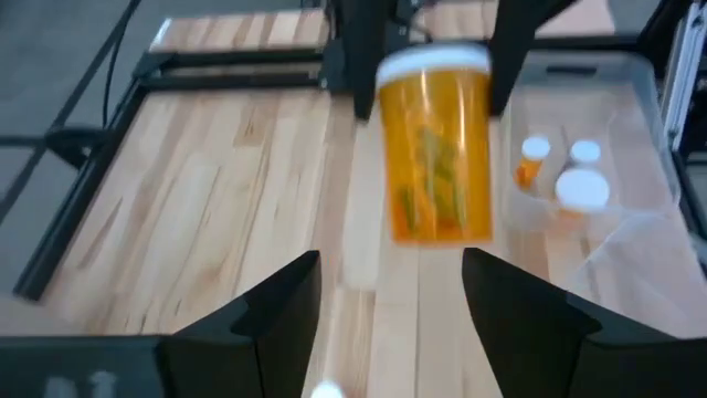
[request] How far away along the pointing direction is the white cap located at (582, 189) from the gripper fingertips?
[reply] Around 219 mm to go.
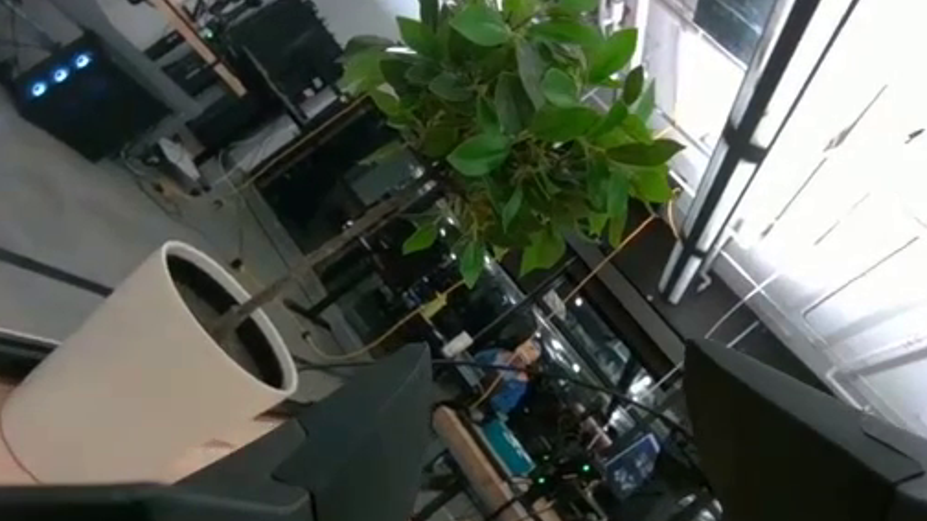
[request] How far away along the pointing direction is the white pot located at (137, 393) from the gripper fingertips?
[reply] Around 214 mm to go.
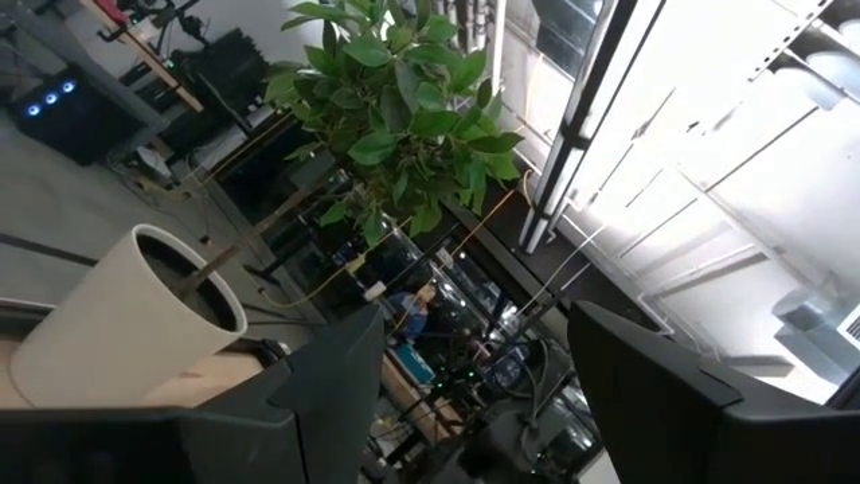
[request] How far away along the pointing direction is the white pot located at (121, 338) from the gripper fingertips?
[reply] Around 200 mm to go.
